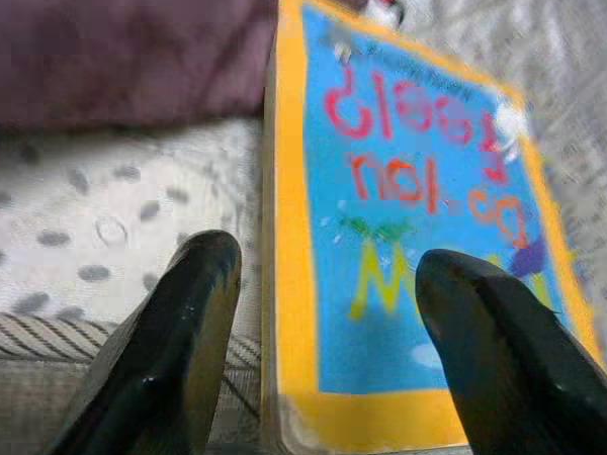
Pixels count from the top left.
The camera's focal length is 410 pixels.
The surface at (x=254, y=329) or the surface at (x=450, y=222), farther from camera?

surface at (x=450, y=222)

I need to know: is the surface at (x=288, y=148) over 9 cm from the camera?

yes

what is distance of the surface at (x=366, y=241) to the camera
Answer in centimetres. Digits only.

14.0

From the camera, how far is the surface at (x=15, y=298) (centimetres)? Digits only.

11.0

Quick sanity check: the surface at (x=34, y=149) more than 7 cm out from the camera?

yes

